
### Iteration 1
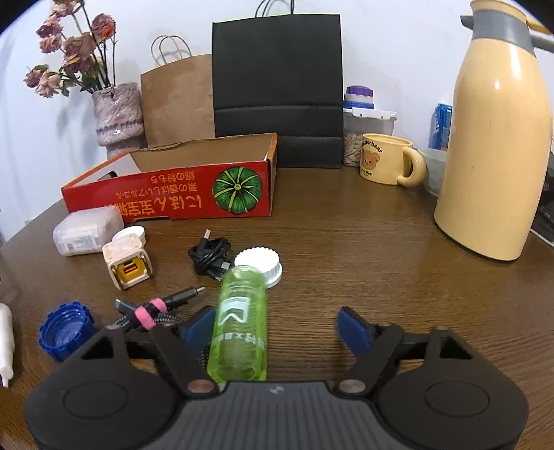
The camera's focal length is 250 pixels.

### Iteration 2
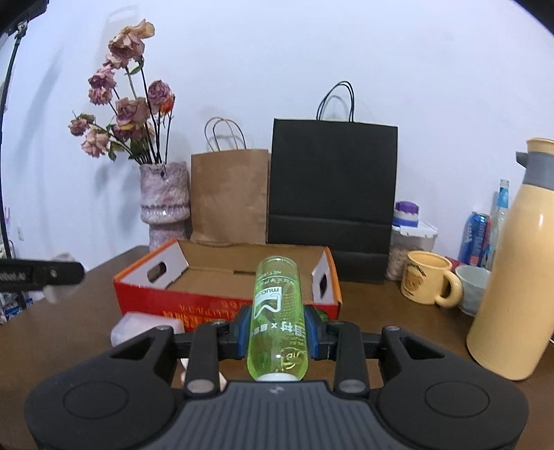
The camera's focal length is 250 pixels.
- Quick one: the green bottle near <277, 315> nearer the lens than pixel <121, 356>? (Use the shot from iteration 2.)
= No
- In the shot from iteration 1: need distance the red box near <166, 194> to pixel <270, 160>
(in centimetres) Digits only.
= 13.5
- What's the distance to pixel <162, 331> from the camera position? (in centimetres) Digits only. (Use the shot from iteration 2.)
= 8.6
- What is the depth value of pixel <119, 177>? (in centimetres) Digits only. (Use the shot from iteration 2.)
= 70.0
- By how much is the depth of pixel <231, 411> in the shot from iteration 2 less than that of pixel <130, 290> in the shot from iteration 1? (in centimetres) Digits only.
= 15.9
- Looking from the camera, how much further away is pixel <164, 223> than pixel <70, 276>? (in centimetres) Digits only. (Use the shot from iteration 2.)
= 44.3
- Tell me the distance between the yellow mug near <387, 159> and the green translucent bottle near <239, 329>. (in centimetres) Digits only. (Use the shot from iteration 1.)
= 37.9
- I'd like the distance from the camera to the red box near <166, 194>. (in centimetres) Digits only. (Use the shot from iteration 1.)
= 29.3
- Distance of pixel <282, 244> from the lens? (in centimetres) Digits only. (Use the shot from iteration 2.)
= 51.8
